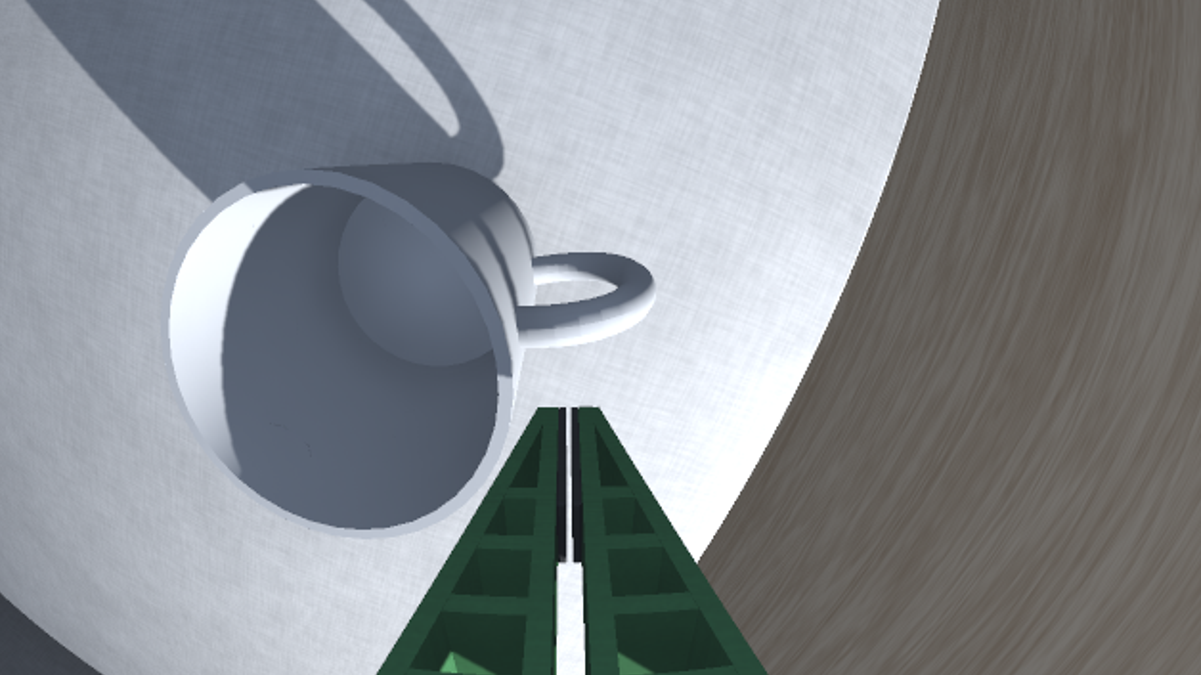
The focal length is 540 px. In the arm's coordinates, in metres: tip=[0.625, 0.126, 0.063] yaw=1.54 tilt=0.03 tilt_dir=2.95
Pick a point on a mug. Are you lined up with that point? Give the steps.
Mug: at (370, 337)
Going straight down, the gripper lands at: (566, 286)
Gap right in the picture ≈ -0.083 m
Gap up in the picture ≈ -0.021 m
Picture right, in the arm's axes = (cos(yaw), sin(yaw)) = (cos(1.54), sin(1.54)) = (0.031, 1.000)
Picture up, in the arm's axes = (-sin(yaw), cos(yaw)) = (-1.000, 0.031)
Move = gap right × picture right + gap up × picture up = -0.083 × (0.031, 1.000) + (-0.021) × (-1.000, 0.031) = (0.018, -0.084) m
Goal = tip + move = (0.625, 0.126) + (0.018, -0.084) = (0.643, 0.042) m
Distance to move = √(0.018² + (-0.084)²) = 0.086 m
Lined up (within 0.02 m)? 0.086 ≥ 0.02, so no
